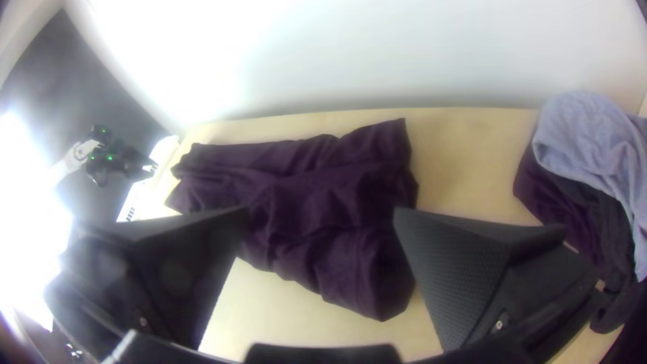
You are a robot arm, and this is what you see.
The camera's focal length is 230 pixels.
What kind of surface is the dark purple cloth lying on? A light wood-coloured tabletop
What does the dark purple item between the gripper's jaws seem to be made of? It seems to be made of soft fabric.
Which of point 141,119 and the point at 330,222 is at the front, depth-wise? The point at 330,222.
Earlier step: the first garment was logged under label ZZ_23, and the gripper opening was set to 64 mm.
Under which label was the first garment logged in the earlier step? The first garment was logged under label ZZ_23.
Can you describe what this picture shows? A gripper with two dark jaws is over a crumpled dark purple cloth on a pale table, with a pile of other fabric items to the right.
